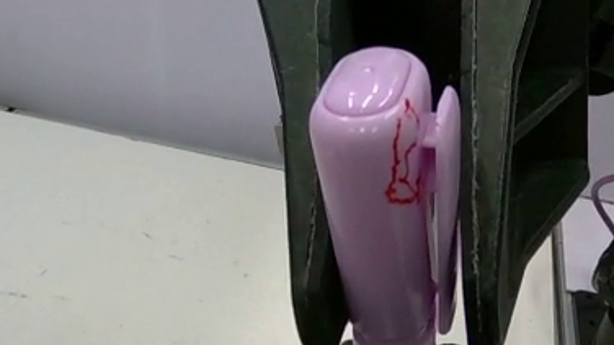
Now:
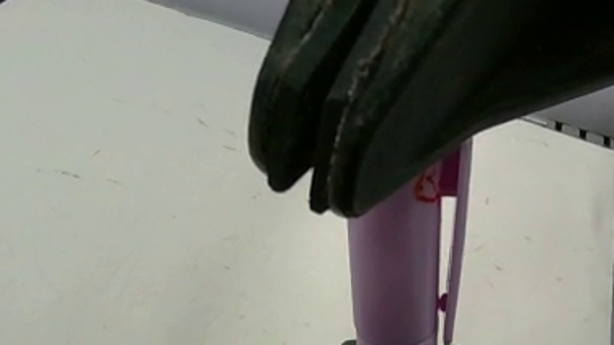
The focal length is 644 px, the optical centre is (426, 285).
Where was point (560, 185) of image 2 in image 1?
hidden
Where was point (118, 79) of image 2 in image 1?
[65, 202]
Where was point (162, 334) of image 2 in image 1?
out of view
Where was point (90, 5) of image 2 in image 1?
[39, 138]
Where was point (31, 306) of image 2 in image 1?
out of view
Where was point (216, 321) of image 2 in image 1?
out of view
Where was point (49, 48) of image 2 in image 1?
out of view
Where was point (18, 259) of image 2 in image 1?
out of view
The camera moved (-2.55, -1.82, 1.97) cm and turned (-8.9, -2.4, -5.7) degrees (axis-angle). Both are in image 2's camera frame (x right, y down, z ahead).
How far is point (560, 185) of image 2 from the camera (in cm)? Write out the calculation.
In image 1: hidden, so can't triangulate
Estimated depth ~ 65.4 cm
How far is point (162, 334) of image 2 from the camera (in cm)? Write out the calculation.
In image 1: out of view, so can't triangulate
Estimated depth ~ 44.8 cm
